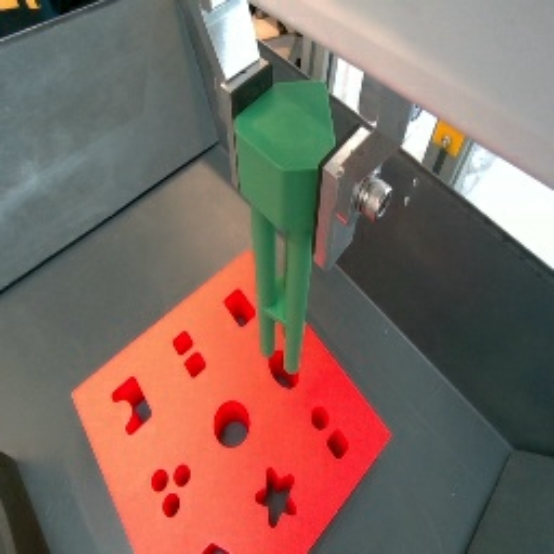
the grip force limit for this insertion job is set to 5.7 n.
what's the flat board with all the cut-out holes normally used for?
it's normally used for fitting matching shaped pegs or pieces into its holes.
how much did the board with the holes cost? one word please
unknown
Given 280 mm, is the spot at pixel (414, 336) nearer the camera than that? Return a boolean.
False
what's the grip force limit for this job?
5.7 n
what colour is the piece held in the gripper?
the piece in the gripper is green.
